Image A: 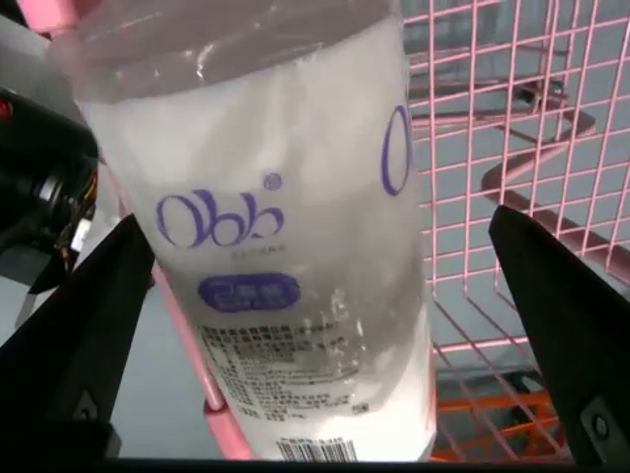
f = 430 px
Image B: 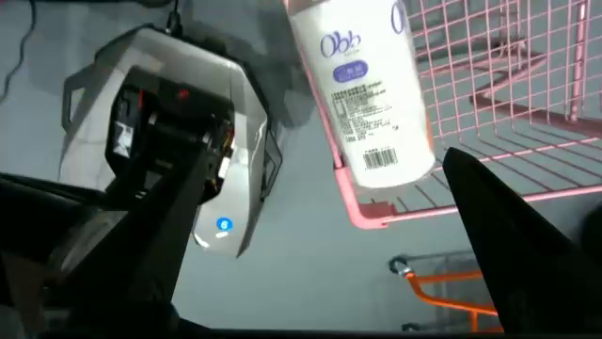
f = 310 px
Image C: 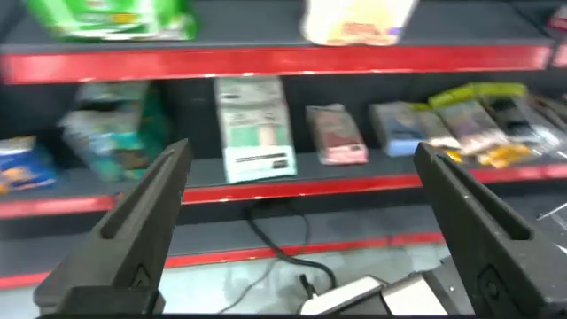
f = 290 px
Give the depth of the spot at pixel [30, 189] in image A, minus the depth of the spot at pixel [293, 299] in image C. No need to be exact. -48 cm.
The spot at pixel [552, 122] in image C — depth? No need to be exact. About 90 cm.
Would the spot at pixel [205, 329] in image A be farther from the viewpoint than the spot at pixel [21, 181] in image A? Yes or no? No.
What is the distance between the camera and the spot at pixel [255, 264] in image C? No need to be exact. About 113 cm.
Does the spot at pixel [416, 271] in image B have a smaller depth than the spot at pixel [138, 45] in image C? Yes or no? No.
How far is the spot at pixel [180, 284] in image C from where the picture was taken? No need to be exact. About 108 cm.
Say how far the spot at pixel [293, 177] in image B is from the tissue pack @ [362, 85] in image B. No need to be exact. About 84 cm.
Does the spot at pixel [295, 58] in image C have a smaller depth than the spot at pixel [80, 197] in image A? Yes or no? Yes.
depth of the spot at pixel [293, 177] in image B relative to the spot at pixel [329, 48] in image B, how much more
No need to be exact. About 84 cm.
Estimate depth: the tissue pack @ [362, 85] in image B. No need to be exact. About 23 cm.
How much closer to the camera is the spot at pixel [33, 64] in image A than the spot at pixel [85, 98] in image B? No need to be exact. 27 cm.
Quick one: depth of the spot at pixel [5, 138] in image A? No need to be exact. About 55 cm.
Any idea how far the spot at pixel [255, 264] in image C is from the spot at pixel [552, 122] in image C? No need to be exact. About 110 cm.
